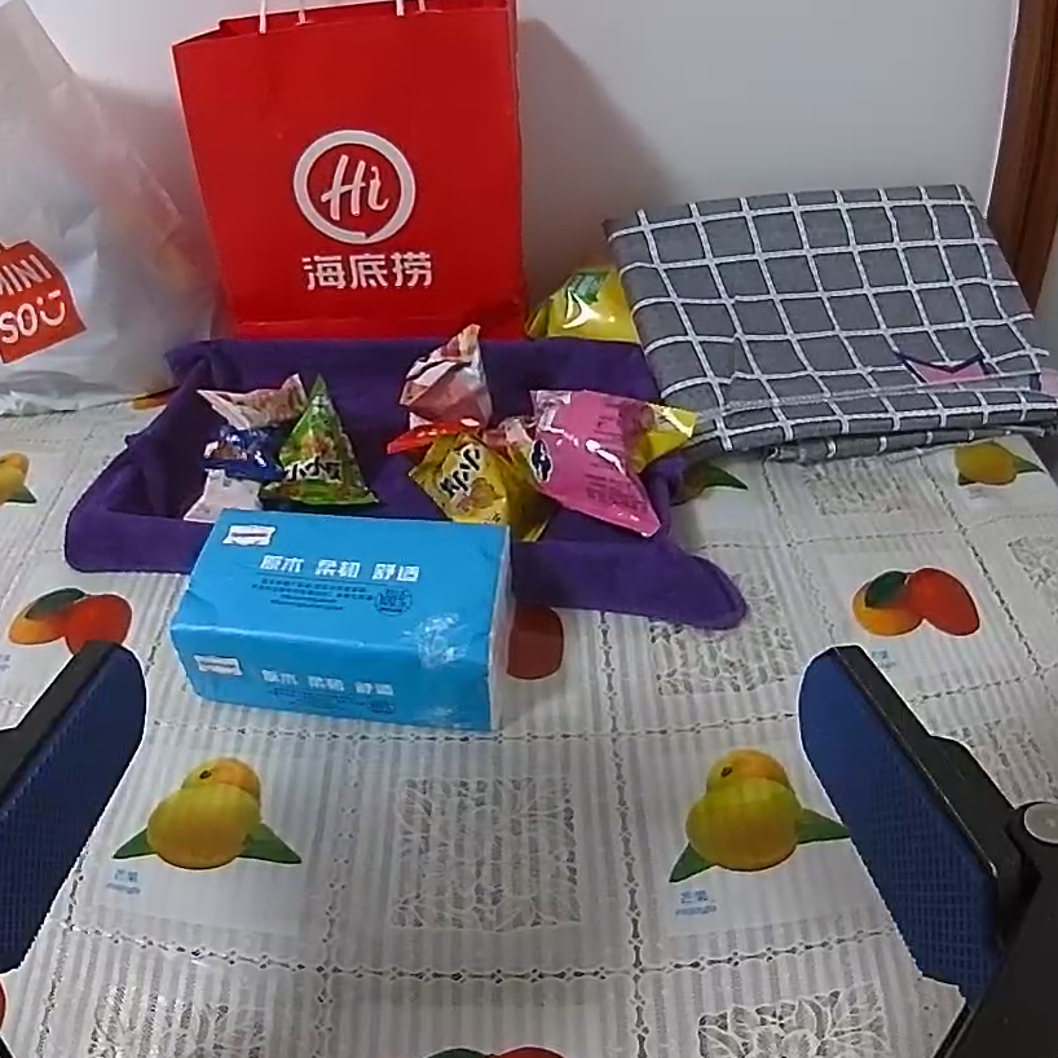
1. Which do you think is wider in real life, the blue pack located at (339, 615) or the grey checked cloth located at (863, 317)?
the grey checked cloth
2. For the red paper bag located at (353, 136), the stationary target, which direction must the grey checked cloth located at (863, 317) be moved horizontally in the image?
left
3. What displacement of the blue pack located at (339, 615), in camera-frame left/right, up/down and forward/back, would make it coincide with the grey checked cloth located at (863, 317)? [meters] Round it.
0.36 m right; 0.17 m up; 0.21 m forward
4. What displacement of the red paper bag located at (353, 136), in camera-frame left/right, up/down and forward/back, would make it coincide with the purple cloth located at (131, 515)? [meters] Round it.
0.12 m left; 0.24 m down; 0.06 m back
